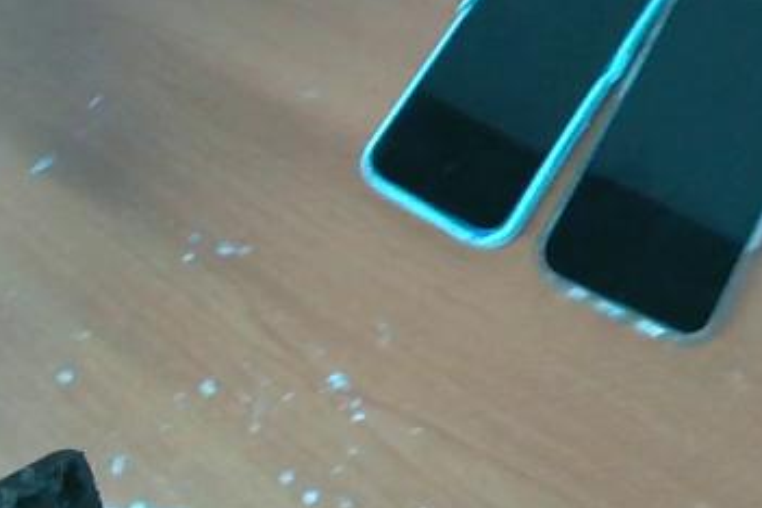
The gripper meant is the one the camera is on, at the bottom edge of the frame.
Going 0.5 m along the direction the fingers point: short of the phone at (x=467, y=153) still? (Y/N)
N.
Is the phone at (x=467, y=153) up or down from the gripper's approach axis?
Down.
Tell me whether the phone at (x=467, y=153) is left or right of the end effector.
Left.
